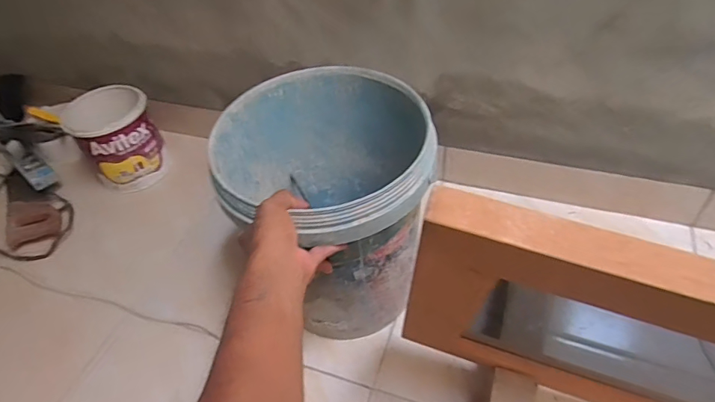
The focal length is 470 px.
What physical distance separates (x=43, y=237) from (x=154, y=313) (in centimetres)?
38.3

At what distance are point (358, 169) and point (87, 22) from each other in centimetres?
78.1

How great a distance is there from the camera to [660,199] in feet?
2.98

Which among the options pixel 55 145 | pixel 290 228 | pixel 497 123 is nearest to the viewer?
pixel 290 228

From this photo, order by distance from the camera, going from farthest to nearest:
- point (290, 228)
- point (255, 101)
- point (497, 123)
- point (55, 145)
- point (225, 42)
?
point (55, 145)
point (225, 42)
point (497, 123)
point (255, 101)
point (290, 228)

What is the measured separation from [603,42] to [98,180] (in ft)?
3.70

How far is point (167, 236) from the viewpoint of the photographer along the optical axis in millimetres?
1008

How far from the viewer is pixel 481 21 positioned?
789mm

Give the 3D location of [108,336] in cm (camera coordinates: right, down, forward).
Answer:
(-45.3, 24.7, 84.8)

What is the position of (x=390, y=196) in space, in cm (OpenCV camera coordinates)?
(4.0, -0.6, 55.5)

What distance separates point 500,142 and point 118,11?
89.8 cm

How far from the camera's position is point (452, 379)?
753 millimetres

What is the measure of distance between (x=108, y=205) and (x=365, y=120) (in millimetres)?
682

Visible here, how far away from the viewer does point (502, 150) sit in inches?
36.93

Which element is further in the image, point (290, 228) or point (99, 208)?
point (99, 208)

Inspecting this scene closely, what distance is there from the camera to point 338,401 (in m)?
0.75

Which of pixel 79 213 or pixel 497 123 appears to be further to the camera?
pixel 79 213

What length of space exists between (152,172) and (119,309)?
14.83 inches

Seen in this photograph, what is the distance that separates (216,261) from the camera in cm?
90.4

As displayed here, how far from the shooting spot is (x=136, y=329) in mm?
846

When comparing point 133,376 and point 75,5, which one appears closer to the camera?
point 133,376

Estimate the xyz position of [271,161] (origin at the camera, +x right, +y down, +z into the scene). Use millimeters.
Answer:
(-146, -68, 794)

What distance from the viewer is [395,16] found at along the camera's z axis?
83.5 cm
